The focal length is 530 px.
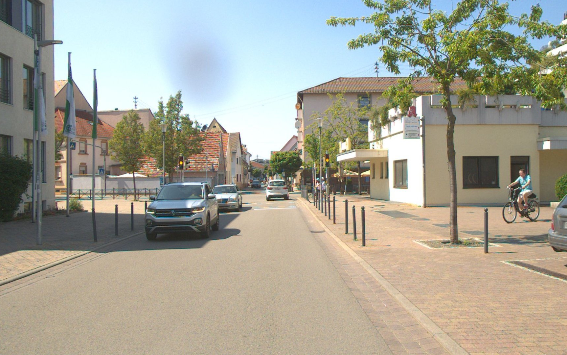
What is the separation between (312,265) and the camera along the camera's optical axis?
998cm

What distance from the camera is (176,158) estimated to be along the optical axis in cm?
3894

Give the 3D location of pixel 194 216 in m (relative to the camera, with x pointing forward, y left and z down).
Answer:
(14.59, 2.45, 1.01)

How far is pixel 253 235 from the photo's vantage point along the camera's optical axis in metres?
16.0

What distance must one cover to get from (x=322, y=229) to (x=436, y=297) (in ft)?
38.1

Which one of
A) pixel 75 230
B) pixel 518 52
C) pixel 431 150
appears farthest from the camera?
pixel 431 150

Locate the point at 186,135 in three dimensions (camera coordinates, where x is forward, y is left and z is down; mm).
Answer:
(38274, 6952, -2910)

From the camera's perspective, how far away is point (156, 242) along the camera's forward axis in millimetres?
14587

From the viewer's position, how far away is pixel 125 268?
10.2 m

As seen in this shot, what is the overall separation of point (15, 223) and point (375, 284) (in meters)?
16.8

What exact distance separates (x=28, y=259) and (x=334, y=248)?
272 inches

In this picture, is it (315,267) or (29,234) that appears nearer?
(315,267)

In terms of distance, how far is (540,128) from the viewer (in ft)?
90.9

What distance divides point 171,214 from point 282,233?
12.5ft

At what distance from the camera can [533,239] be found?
1296 centimetres

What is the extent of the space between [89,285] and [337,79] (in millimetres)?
66850

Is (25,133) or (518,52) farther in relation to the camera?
(25,133)

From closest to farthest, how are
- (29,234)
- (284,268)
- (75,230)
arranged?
(284,268)
(29,234)
(75,230)

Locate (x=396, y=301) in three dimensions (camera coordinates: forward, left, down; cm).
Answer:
(705, -151, 158)

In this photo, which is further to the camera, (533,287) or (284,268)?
(284,268)

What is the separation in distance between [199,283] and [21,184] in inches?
587

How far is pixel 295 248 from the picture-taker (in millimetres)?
12717

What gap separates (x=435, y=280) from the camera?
26.7 feet
